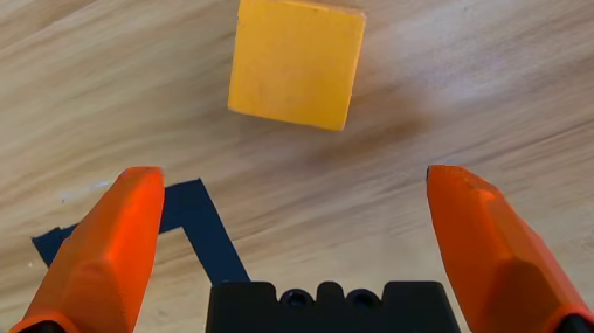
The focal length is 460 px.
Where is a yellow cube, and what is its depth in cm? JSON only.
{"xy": [296, 53], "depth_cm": 14.7}
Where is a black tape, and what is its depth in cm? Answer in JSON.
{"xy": [190, 210], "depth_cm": 21.7}
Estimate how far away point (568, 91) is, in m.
0.175
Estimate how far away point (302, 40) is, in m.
0.146
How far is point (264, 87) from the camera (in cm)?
15.2
